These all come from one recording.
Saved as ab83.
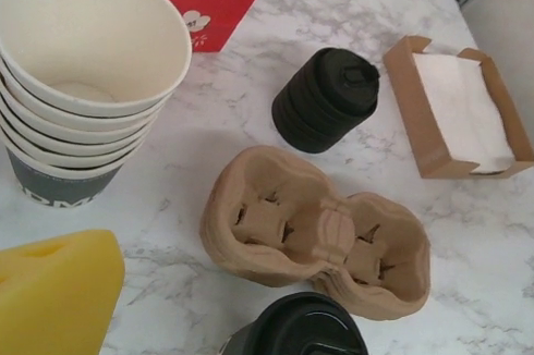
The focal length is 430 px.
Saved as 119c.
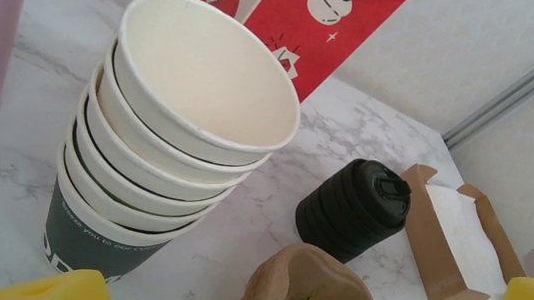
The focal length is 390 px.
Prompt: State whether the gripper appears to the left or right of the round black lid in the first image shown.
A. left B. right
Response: A. left

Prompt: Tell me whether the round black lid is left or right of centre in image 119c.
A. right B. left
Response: A. right

